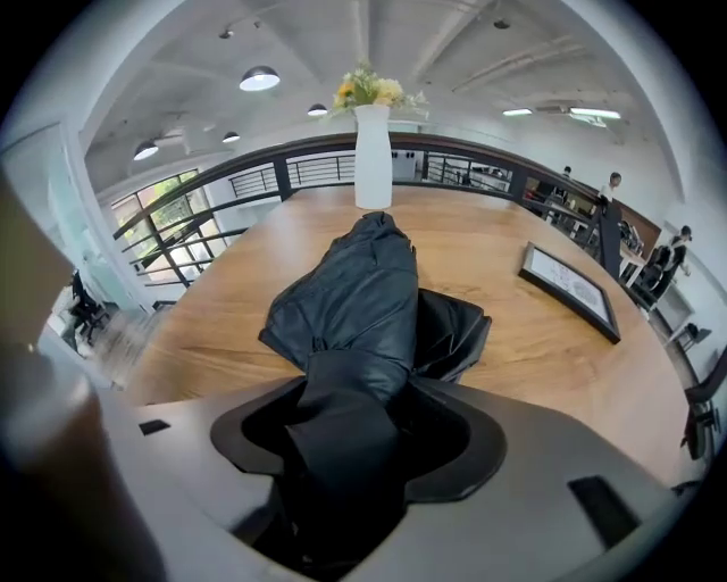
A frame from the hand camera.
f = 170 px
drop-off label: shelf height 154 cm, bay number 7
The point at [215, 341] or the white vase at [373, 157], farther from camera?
white vase
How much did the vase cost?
I can't tell its price from the photo.
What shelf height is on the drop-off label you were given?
154 cm
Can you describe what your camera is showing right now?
I see a wooden tabletop with a bundle of black fabric, a white vase of flowers and a black-framed sheet on it, in a bright indoor space with railings and a few people in the background.
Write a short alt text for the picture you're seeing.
Fisheye view of black fabric and a flower vase on a wooden table.
